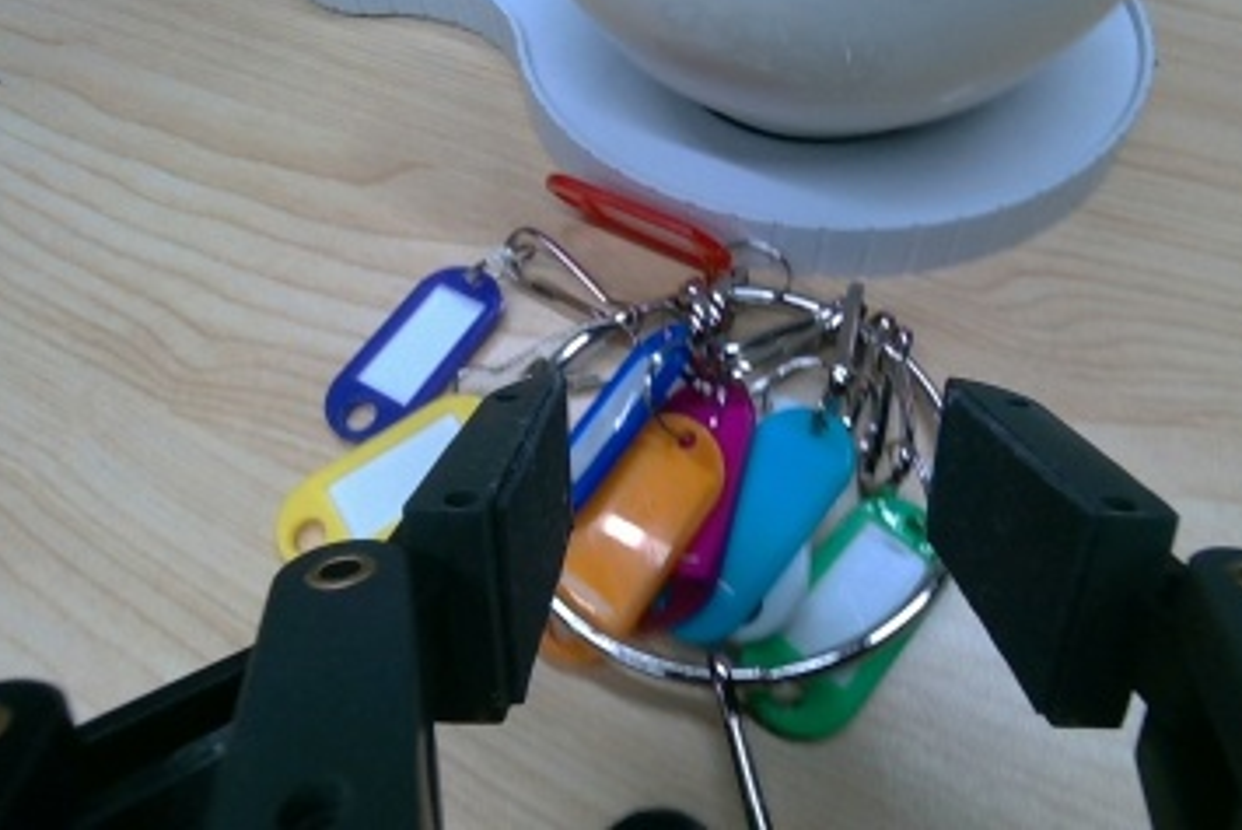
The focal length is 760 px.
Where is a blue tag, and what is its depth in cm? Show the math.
Pixel: (411, 358)
Endpoints: (343, 438), (485, 274)
Size in pixels = sqrt((485 - 343)^2 + (438 - 274)^2) = 217 px
Real size: about 4.7 cm
Depth = focal length * real size / size in pixels = 760 * 4.7 / 217 = 16.5 cm
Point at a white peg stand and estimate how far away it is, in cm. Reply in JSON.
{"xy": [907, 201], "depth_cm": 16.9}
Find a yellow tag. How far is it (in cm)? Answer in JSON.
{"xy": [344, 506], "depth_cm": 14.3}
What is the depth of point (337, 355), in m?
0.167
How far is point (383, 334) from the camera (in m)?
0.166
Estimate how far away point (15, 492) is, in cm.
15.1
